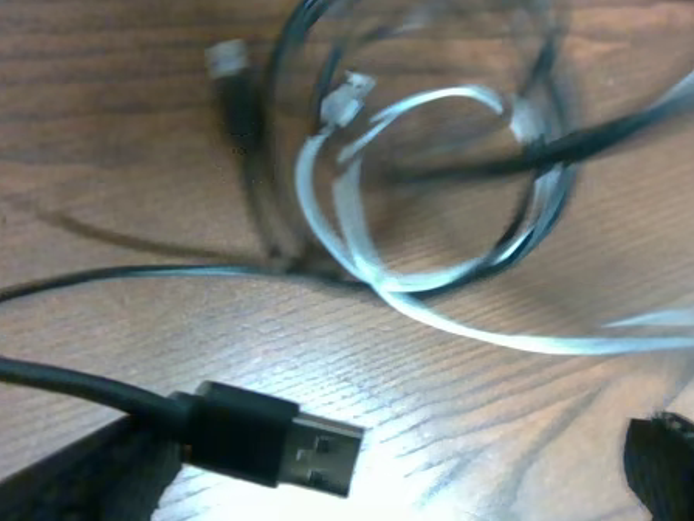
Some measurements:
**Tell me how far into the scene the point at (322,89) sits, measured from the camera.**
23.9cm

**Need to know the nearer one: the point at (577,127) or the point at (65,104).**
The point at (65,104)

**What's the depth to the point at (490,298)?**
25.3cm

